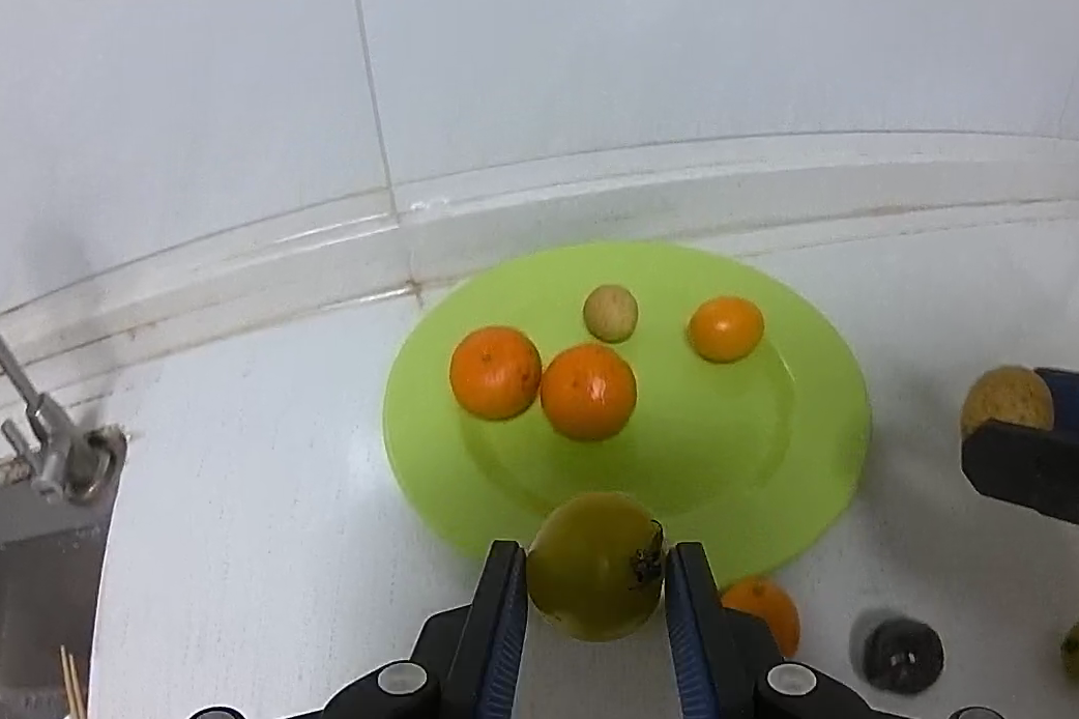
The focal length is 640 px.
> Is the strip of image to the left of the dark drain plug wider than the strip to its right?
yes
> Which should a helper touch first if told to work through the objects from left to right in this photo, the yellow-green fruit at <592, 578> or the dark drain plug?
the yellow-green fruit
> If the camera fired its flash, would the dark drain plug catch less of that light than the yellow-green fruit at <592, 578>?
yes
